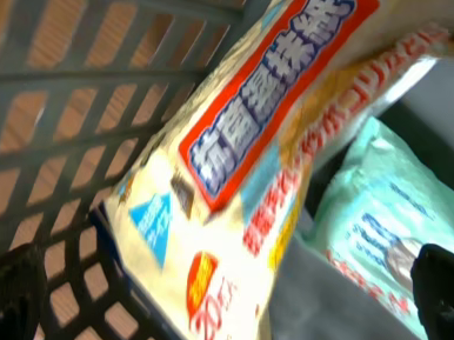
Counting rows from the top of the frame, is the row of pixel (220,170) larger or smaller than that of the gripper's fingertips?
smaller
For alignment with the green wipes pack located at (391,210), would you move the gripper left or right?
right
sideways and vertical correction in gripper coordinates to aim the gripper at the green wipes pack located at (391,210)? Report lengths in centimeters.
right 7.2 centimeters, then down 3.0 centimeters
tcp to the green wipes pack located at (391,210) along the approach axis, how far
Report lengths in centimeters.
6.2 centimeters
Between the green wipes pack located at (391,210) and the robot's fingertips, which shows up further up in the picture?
the green wipes pack located at (391,210)
